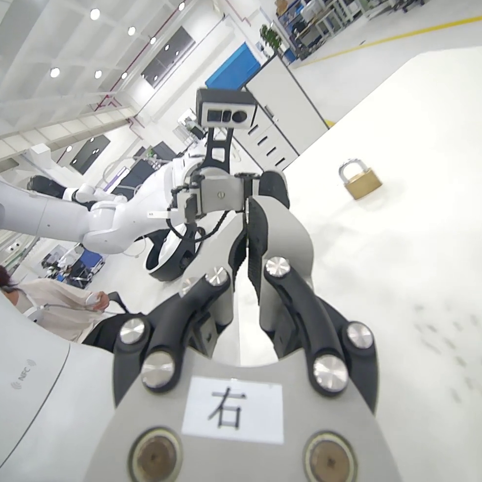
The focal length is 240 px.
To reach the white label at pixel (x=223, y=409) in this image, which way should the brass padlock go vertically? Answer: Down.
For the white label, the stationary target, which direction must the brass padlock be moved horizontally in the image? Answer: Left.
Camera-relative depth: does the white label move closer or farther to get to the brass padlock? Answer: Farther.
